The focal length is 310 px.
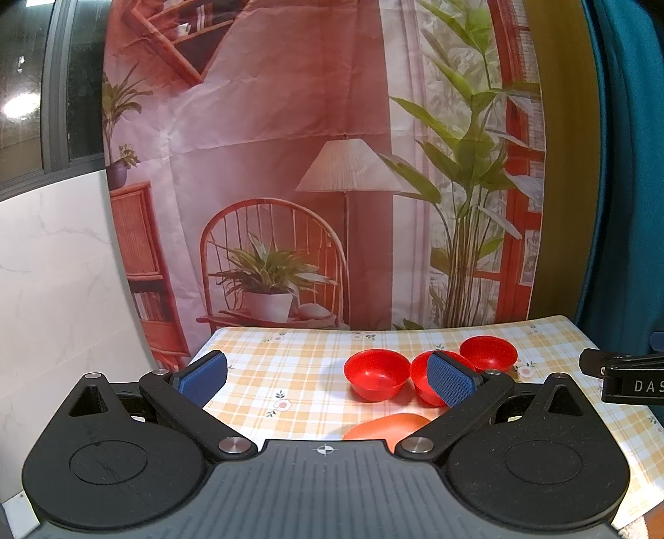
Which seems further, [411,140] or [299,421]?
[411,140]

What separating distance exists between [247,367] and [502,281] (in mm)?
602

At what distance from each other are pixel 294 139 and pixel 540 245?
2.011ft

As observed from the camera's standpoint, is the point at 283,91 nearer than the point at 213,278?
Yes

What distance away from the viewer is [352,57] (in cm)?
52.3

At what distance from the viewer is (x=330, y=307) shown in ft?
2.50

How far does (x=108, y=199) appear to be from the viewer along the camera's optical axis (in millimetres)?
798

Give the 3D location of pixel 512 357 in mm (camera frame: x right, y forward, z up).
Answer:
(327, 467, -138)

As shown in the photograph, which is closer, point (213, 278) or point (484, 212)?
point (484, 212)

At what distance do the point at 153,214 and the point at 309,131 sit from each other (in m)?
0.46

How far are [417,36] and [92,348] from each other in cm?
124.2

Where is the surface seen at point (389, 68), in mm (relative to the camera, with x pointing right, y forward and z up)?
(127, 522, 431)

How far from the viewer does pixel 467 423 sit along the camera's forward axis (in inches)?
2.57

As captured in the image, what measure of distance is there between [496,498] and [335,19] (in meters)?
0.74

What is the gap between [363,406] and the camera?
466 millimetres

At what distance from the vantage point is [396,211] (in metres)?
0.65

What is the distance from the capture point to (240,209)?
69.1 centimetres

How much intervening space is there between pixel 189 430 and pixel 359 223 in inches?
24.89

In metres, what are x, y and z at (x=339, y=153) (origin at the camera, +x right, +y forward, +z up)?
(0.026, 0.612, 0.260)

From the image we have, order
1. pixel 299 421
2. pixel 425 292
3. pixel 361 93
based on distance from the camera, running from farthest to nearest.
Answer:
pixel 425 292 > pixel 361 93 > pixel 299 421

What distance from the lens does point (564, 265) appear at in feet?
2.14

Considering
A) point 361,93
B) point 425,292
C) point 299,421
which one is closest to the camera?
point 299,421

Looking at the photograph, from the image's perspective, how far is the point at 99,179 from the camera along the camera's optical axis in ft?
2.48
